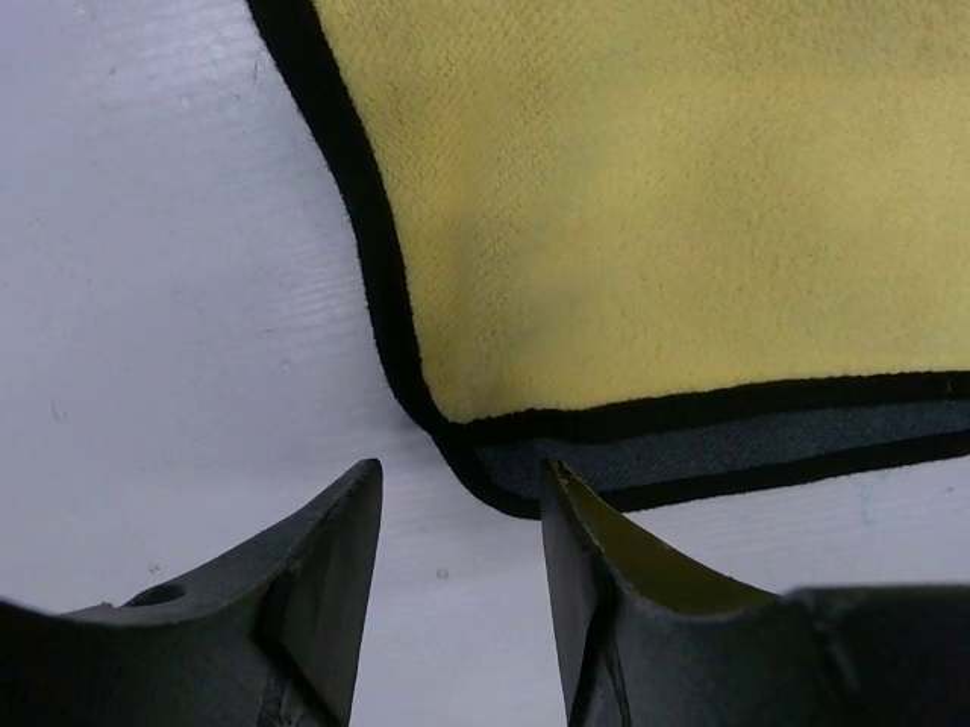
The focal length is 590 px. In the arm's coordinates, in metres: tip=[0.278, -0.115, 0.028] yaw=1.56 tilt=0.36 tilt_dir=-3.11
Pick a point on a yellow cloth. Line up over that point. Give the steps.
Yellow cloth: at (658, 197)
Where the gripper would land: (464, 439)
Gap right in the image ≈ 0.043 m
Gap up in the image ≈ 0.063 m
Image right, in the arm's axes = (cos(yaw), sin(yaw)) = (cos(1.56), sin(1.56)) = (0.011, 1.000)
Image up, in the arm's axes = (-sin(yaw), cos(yaw)) = (-1.000, 0.011)
Move = gap right · image right + gap up · image up = 0.043 · (0.011, 1.000) + 0.063 · (-1.000, 0.011) = (-0.063, 0.044) m
Target = tip + move = (0.278, -0.115) + (-0.063, 0.044) = (0.215, -0.071) m
Length of the move = √((-0.063)² + 0.044²) = 0.077 m
Already lined up (within 0.02 m)? 0.077 ≥ 0.02, so no
